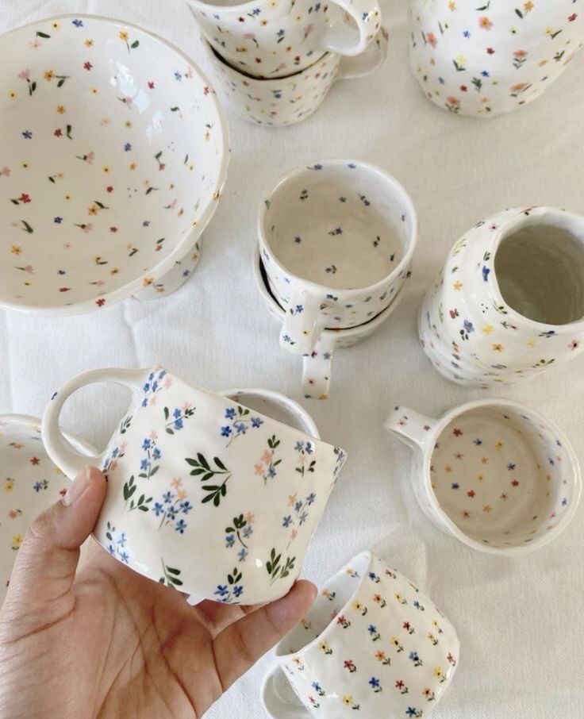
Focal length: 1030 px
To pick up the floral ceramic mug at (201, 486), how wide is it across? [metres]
0.074
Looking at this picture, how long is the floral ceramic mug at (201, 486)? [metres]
0.112
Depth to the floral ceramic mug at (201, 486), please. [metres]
0.387
